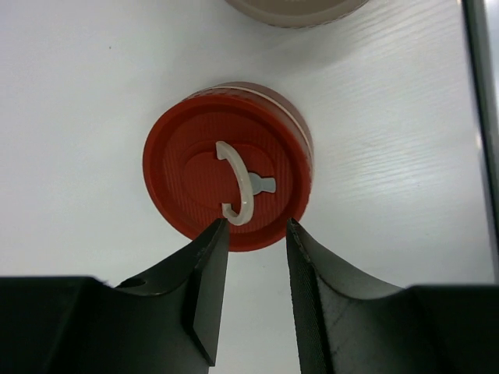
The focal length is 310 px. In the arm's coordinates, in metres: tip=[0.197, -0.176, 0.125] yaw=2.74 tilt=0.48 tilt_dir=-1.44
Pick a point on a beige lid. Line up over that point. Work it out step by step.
Beige lid: pixel (284, 13)
Spot straight below the gripper: (277, 181)
Error right in the image ≈ 0.002 m
Error up in the image ≈ 0.093 m
Image right, in the arm's axes = (cos(yaw), sin(yaw)) = (cos(2.74), sin(2.74)) = (-0.920, 0.391)
Image up, in the arm's axes = (-sin(yaw), cos(yaw)) = (-0.391, -0.920)
Move = error right × image right + error up × image up = 0.002 × (-0.920, 0.391) + 0.093 × (-0.391, -0.920) = (-0.038, -0.085) m
New position = tip + move = (0.197, -0.176) + (-0.038, -0.085) = (0.159, -0.261) m
Distance to move = √((-0.038)² + (-0.085)²) = 0.093 m
Lined up before the move (within 0.02 m)? 0.093 ≥ 0.02, so no
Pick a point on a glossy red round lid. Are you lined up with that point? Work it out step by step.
Glossy red round lid: pixel (189, 183)
Spot straight below the gripper: (277, 181)
Error right in the image ≈ -0.059 m
Error up in the image ≈ -0.007 m
Image right, in the arm's axes = (cos(yaw), sin(yaw)) = (cos(2.74), sin(2.74)) = (-0.920, 0.391)
Image up, in the arm's axes = (-sin(yaw), cos(yaw)) = (-0.391, -0.920)
Move = error right × image right + error up × image up = -0.059 × (-0.920, 0.391) + (-0.007) × (-0.391, -0.920) = (0.057, -0.017) m
New position = tip + move = (0.197, -0.176) + (0.057, -0.017) = (0.254, -0.193) m
Distance to move = √(0.057² + (-0.017)²) = 0.059 m
Lined up (within 0.02 m)? 0.059 ≥ 0.02, so no
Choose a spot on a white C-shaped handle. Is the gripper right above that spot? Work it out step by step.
White C-shaped handle: pixel (226, 152)
Spot straight below the gripper: (277, 181)
Error right in the image ≈ -0.029 m
Error up in the image ≈ 0.020 m
Image right, in the arm's axes = (cos(yaw), sin(yaw)) = (cos(2.74), sin(2.74)) = (-0.920, 0.391)
Image up, in the arm's axes = (-sin(yaw), cos(yaw)) = (-0.391, -0.920)
Move = error right × image right + error up × image up = -0.029 × (-0.920, 0.391) + 0.020 × (-0.391, -0.920) = (0.019, -0.030) m
New position = tip + move = (0.197, -0.176) + (0.019, -0.030) = (0.216, -0.206) m
Distance to move = √(0.019² + (-0.030)²) = 0.036 m
Lined up (within 0.02 m)? 0.036 ≥ 0.02, so no
